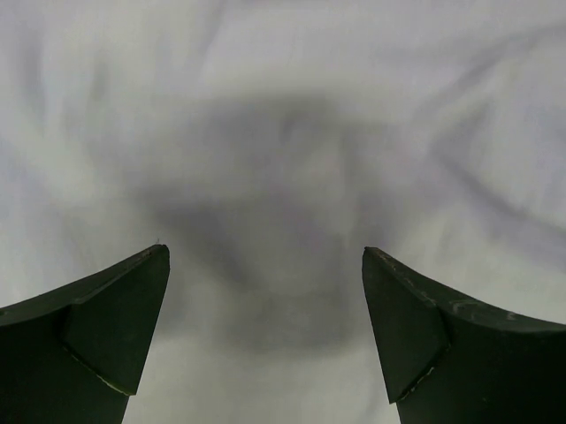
The segment joining the surface at (348, 140) and the surface at (363, 400) has a length of sixteen centimetres.
The range from the camera to the surface at (263, 219) is seventeen centimetres.
As for the surface at (363, 230) and the surface at (109, 36), the farther away is the surface at (363, 230).
The straight-line distance between the surface at (363, 230) and the surface at (50, 355) is fourteen centimetres.
Measured in 3D, the distance from the surface at (263, 219) to the surface at (109, 36) is ten centimetres.
The depth of the surface at (348, 140) is sixteen centimetres.
From the lens, the surface at (50, 355) is about seven centimetres away.
Looking through the camera, the surface at (332, 162) is about sixteen centimetres away.
